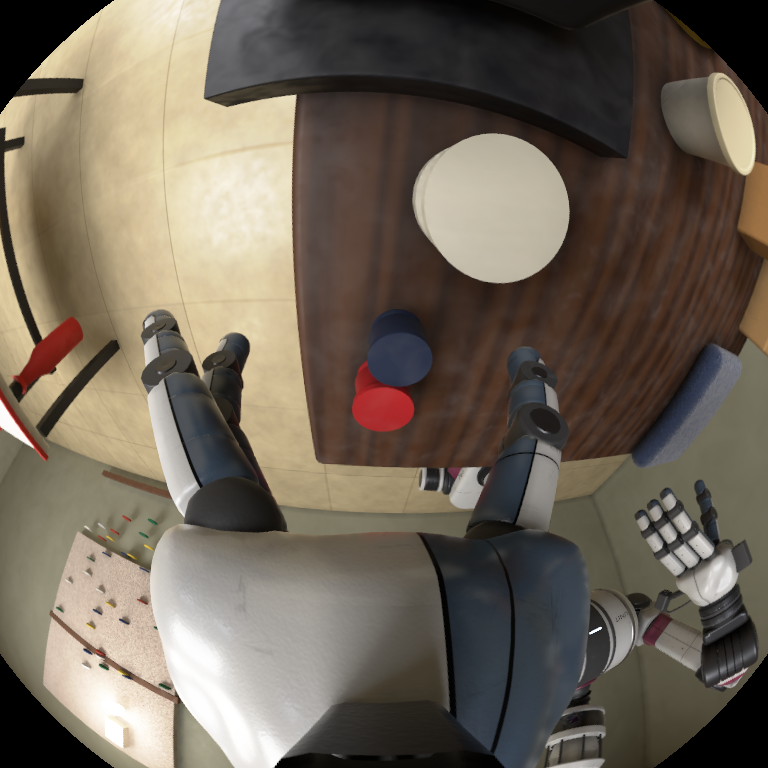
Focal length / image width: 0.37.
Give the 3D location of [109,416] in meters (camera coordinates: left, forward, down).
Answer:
(2.198, 1.494, 0.260)

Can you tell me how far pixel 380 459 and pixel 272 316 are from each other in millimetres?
887

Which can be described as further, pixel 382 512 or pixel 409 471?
pixel 382 512

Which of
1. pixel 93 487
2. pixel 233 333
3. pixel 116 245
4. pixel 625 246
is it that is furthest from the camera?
pixel 93 487

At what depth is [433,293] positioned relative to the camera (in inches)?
10.01

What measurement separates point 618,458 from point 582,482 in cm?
42.1

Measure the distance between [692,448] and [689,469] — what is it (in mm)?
165

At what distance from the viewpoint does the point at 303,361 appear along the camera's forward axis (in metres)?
0.305

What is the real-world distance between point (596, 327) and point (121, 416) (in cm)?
258.2

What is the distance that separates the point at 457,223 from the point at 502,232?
30 millimetres

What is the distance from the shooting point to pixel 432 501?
2085 millimetres

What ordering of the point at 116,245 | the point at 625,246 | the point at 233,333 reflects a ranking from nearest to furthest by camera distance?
the point at 233,333 → the point at 625,246 → the point at 116,245

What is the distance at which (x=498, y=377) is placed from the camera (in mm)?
320

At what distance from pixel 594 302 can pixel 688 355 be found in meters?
0.307

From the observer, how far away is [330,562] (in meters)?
0.031

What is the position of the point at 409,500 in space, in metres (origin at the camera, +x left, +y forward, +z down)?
(-0.198, 2.060, 0.902)

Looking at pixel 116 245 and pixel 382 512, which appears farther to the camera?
pixel 382 512

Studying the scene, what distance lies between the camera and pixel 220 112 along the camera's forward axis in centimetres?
52.8

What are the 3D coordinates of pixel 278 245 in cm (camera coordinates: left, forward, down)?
(38.1, 89.1, -50.1)

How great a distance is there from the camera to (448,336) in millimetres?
284

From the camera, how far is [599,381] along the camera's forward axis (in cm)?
32.6

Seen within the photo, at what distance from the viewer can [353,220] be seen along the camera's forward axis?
21.0cm

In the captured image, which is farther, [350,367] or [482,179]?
[350,367]
